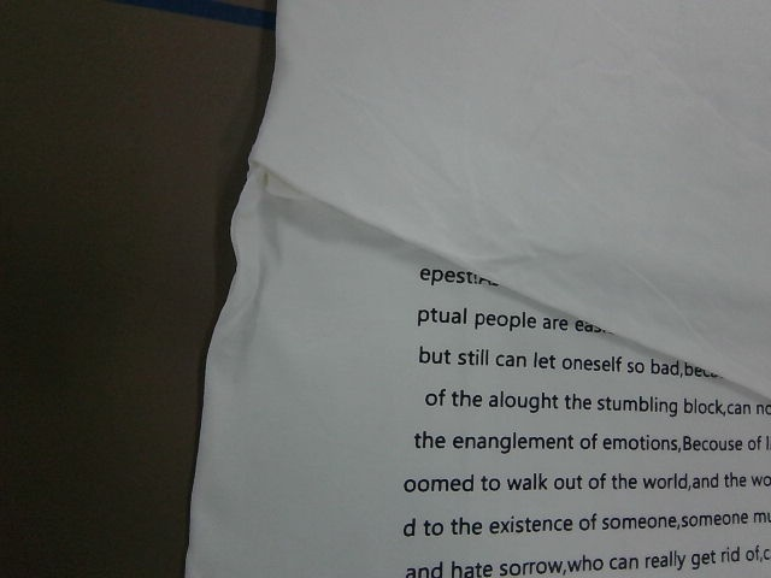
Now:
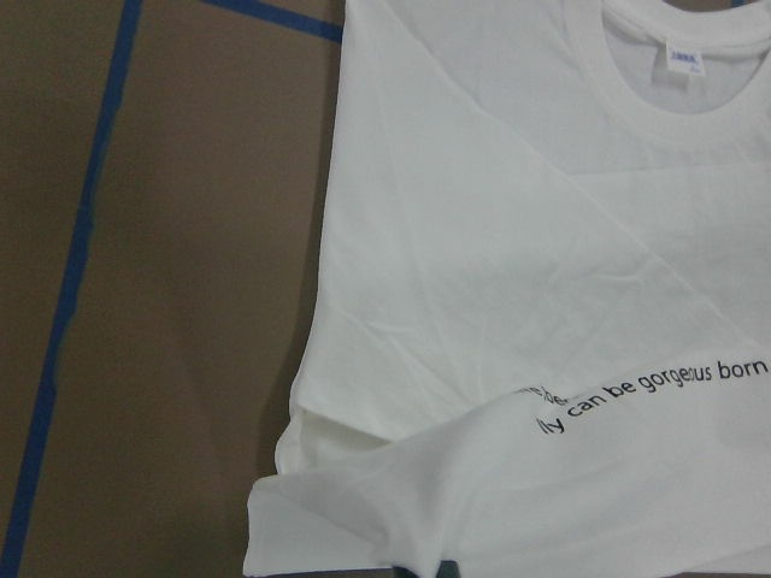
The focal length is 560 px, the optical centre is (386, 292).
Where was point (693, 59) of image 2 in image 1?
out of view
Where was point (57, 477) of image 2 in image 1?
out of view
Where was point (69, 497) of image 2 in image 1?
out of view
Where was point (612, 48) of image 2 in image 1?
out of view
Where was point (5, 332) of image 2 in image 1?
out of view
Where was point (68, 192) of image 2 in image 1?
out of view
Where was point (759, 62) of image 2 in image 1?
out of view
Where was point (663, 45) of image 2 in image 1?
out of view
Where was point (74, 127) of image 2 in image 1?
out of view
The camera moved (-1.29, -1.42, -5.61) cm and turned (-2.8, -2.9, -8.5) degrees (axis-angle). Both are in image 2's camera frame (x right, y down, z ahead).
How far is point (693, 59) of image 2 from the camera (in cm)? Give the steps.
In image 1: out of view, so can't triangulate
Estimated depth ≈ 39.8 cm
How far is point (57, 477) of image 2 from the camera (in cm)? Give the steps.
In image 1: out of view, so can't triangulate
Estimated depth ≈ 30.7 cm
